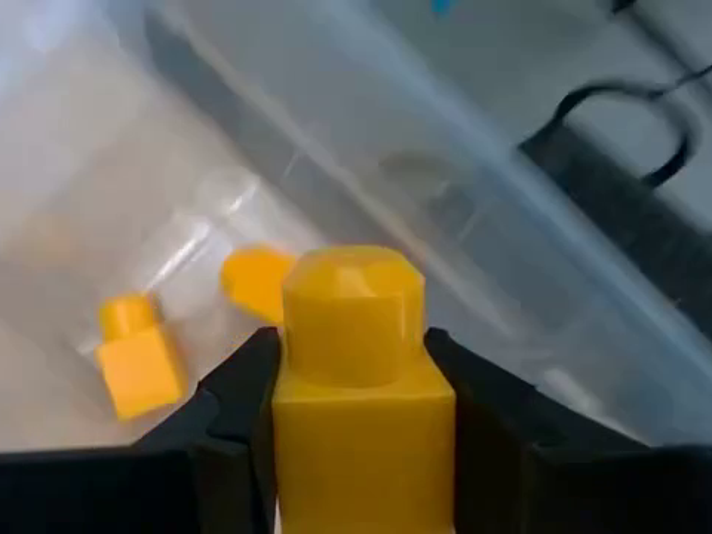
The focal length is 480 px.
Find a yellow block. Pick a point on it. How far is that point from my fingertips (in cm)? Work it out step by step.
Where the fingertips would meet: pixel (354, 350), depth ≈ 10.9 cm
Yellow block: pixel (364, 395), depth ≈ 7.8 cm
Ahead = object depth − fingertip depth = 7.8 − 10.9 = -3.1 cm
Right of the fingertips ≈ -0.1 cm
Down from the fingertips ≈ 0.2 cm
Distance = √(ahead² + right² + down²) = √((-3.1)² + (-0.1)² + 0.2²) = 3.1 cm
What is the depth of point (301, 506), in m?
0.078
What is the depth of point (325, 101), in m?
0.286
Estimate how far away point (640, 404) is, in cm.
30.4
